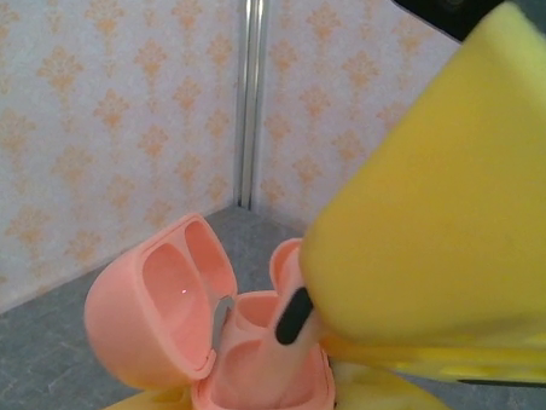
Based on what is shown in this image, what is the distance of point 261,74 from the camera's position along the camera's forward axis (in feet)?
2.74

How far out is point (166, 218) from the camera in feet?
2.63

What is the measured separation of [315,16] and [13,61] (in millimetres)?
442

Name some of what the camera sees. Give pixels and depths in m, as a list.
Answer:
- pink earbud (285, 305): 0.064 m

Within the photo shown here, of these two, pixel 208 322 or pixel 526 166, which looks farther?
pixel 208 322

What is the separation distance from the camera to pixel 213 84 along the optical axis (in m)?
0.80

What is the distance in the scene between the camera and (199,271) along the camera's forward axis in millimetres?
104

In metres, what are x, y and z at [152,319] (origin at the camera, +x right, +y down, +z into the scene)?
(-0.015, 0.014, 0.059)

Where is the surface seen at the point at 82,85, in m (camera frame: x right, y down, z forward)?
(-0.245, -0.154, 0.603)

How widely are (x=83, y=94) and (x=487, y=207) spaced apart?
25.08 inches

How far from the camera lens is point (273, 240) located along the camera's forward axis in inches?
31.70

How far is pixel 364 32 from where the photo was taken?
71.1 cm

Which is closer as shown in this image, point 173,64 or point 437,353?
point 437,353

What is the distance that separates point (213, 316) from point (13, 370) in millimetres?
530

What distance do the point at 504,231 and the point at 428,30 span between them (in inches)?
26.85

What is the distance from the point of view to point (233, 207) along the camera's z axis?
90.4cm

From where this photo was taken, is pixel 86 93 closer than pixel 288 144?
Yes

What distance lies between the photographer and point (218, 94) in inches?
31.97
